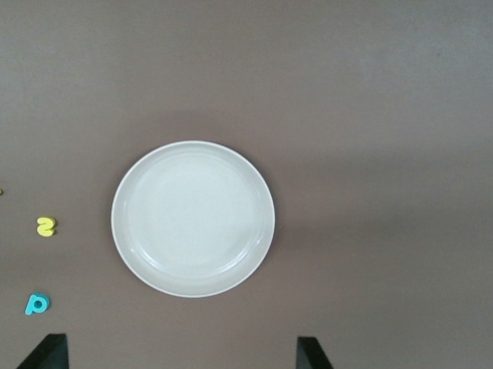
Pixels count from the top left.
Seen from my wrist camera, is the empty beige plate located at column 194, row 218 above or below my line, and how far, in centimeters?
up: 0.4 cm
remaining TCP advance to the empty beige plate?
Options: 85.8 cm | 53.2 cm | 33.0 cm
33.0 cm
